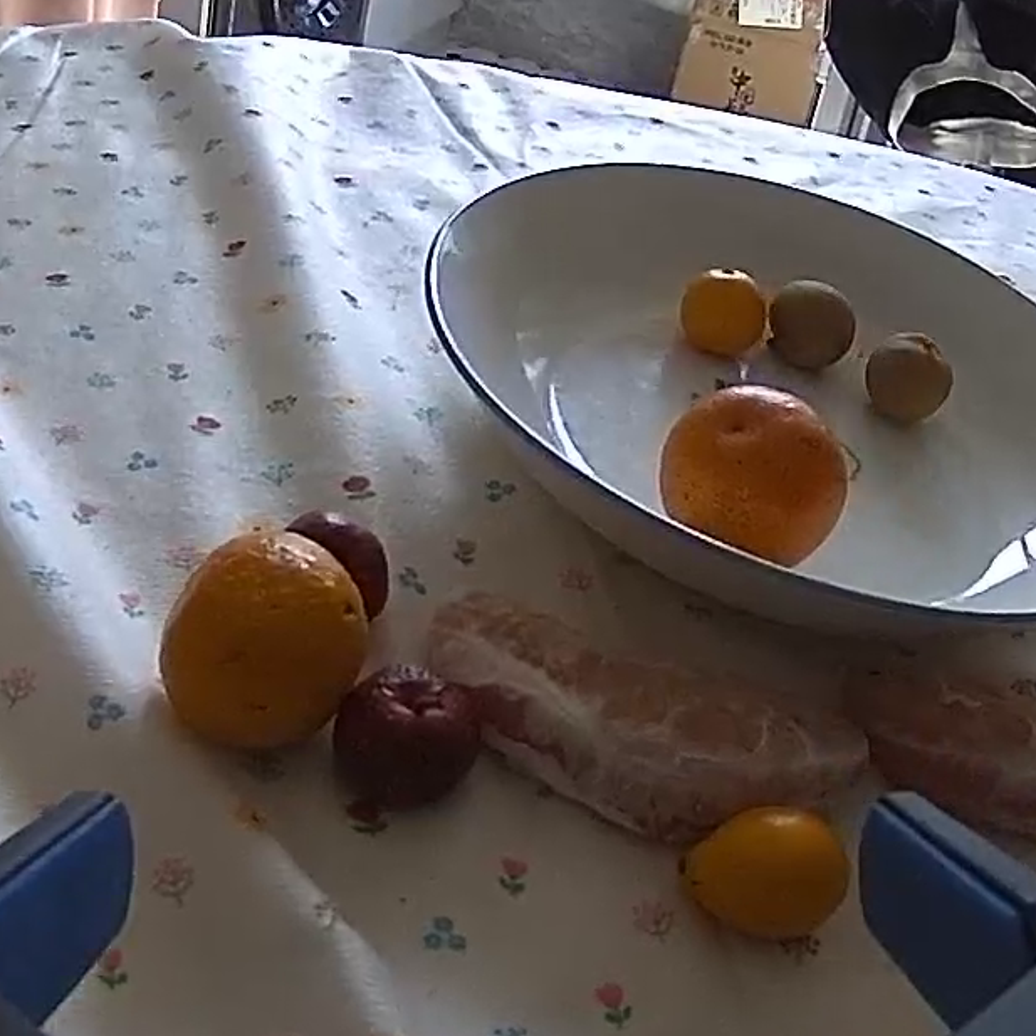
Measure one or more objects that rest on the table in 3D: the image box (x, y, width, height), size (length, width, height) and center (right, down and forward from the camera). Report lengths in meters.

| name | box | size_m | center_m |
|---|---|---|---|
| dark red fruit | [331, 667, 149, 144] | [0.025, 0.018, 0.018] | [-0.020, 0.042, 0.223] |

